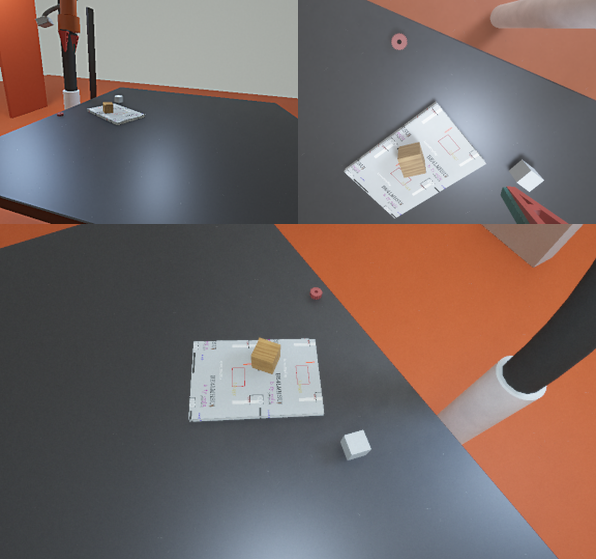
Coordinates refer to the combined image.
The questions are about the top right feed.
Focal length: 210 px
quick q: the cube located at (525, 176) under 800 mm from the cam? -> Yes.
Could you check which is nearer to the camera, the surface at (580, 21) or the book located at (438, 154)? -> book located at (438, 154)
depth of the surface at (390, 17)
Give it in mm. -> 292
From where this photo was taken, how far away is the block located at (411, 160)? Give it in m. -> 0.33
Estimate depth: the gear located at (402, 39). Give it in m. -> 0.30
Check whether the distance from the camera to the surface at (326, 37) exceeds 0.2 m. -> Yes.
